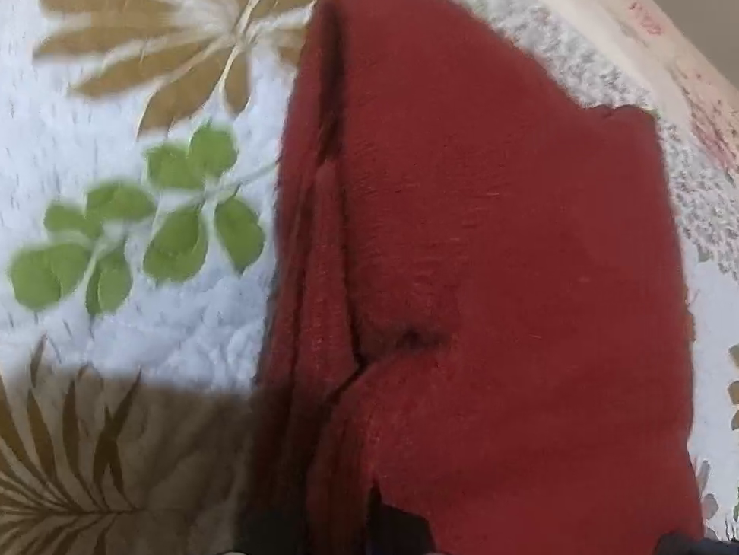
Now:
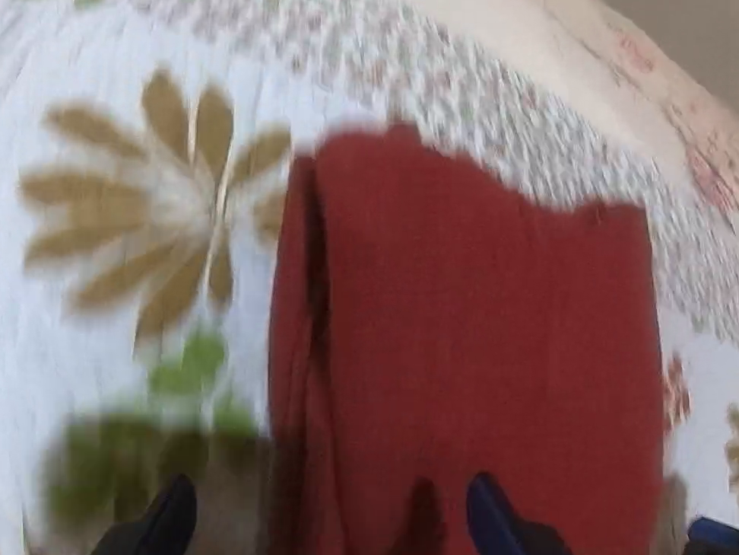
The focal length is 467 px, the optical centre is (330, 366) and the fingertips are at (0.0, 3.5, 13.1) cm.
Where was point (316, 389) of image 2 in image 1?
[326, 192]
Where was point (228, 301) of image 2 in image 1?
[242, 108]
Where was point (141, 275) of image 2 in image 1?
[155, 74]
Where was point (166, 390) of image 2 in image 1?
[166, 182]
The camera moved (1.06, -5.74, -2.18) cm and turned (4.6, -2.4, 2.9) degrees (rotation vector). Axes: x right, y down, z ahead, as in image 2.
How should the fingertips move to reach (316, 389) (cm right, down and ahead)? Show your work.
In image 1: (326, 192)
Lens distortion: small
Corrected for the turn = (326, 192) rotated by (-4.6, 2.4, -2.9) degrees = (338, 233)
Parallax in y = 233 - 389 = -156 px
Pixels from centre = 233 - 366 = -133 px
Depth = (focal length * move down - pixels from centre * move ahead) / parallax = (467 * (-5.74) - (-133) * (-2.18)) / (-156) = (-2680.58 - 289.94) / (-156) = -2970.52 / (-156) = 19.0 cm
Right of the camera = (x - centre x) * depth / focal length = (316 - 330) * 19.0 / 467 = -0.6 cm
Down from the camera = (y - centre y) * depth / focal length = (389 - 366) * 19.0 / 467 = 0.9 cm
From the fingertips = (right, down, depth) - fingertips = (-0.6, 0.9, 19.0) - (0.0, 3.5, 13.1) = (-0.6, -2.6, 5.9) cm
Between the fingers? no
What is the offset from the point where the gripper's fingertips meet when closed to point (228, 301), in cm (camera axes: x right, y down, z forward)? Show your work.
In image 1: (242, 108)
Lens distortion: too large to triangulate
Depth by eye ~ 18.7 cm
Right of the camera ~ -4.2 cm
Down from the camera ~ -2.7 cm
From the fingertips = (right, down, depth) - fingertips = (-4.2, -2.7, 18.7) - (0.0, 3.5, 13.1) = (-4.2, -6.2, 5.6) cm
Between the fingers? no
